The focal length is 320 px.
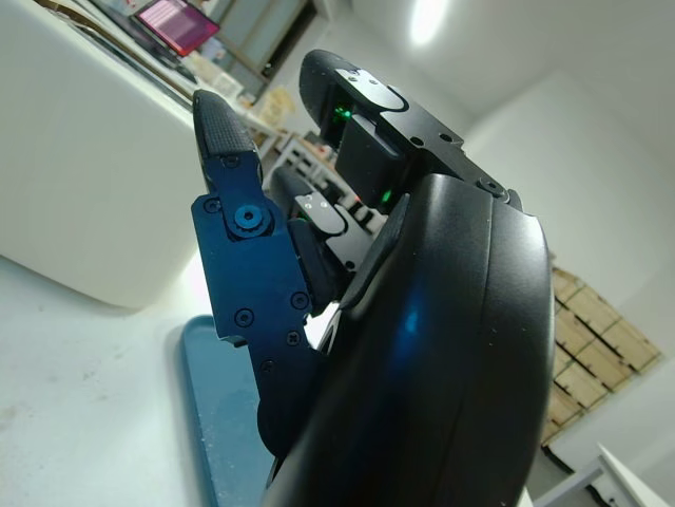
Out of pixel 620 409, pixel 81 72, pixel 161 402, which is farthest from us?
pixel 620 409

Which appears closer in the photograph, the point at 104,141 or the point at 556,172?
the point at 104,141

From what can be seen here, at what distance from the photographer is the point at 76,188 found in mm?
203

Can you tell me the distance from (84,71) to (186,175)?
0.077 m

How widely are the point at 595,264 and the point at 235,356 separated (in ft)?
13.154

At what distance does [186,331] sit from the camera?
0.899ft

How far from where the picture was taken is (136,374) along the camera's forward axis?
0.223 m

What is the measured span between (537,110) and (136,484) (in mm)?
4207

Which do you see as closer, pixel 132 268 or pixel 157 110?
pixel 157 110

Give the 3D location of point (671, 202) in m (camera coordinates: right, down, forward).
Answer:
(3.357, -0.445, 2.972)

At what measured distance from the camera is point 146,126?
0.645 ft

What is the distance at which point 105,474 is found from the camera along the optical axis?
0.553 ft

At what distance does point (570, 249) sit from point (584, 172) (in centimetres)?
79.0

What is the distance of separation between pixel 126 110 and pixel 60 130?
4.0 cm

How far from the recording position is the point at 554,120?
325.6 cm

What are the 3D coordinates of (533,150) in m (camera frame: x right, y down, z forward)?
(2.166, -1.020, 3.301)

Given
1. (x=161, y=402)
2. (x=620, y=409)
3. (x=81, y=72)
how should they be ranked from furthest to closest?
(x=620, y=409), (x=161, y=402), (x=81, y=72)

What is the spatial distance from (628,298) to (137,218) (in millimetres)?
4265

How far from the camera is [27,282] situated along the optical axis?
0.724 ft

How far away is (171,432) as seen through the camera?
21.0 centimetres

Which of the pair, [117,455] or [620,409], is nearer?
[117,455]

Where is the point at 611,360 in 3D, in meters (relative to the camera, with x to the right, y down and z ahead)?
(2.579, 1.018, 2.813)

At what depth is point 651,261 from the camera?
3018 mm
